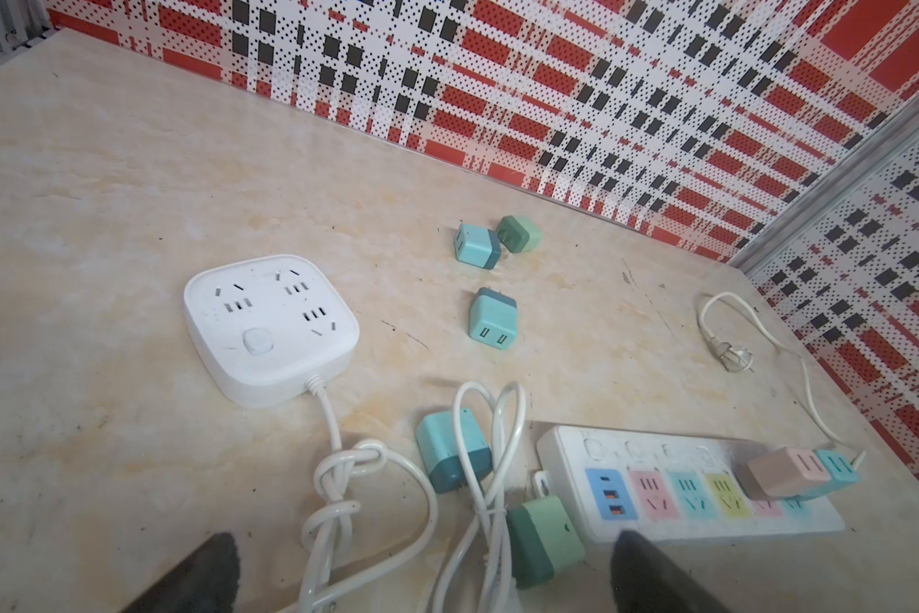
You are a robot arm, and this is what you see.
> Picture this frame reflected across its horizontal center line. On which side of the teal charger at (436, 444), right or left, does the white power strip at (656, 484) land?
right
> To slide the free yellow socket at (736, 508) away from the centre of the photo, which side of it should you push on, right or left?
left
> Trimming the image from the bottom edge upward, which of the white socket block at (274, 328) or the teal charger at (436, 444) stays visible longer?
the white socket block
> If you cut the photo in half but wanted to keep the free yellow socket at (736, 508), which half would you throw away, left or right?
left
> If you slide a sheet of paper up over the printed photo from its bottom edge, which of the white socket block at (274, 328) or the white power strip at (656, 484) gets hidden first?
the white power strip
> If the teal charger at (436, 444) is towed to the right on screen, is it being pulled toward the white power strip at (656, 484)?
yes
